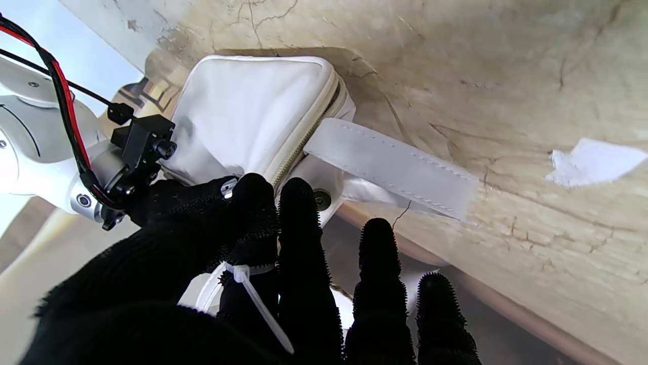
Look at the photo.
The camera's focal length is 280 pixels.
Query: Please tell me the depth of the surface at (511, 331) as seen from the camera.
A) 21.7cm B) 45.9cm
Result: B) 45.9cm
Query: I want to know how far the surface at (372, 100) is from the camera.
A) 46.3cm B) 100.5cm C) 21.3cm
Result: C) 21.3cm
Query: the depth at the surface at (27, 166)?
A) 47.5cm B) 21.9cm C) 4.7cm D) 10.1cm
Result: B) 21.9cm
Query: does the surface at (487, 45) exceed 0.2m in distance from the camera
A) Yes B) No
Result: B) No
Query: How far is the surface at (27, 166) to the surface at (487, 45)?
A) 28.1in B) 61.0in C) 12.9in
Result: C) 12.9in
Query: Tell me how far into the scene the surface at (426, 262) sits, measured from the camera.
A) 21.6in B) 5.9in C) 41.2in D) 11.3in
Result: A) 21.6in
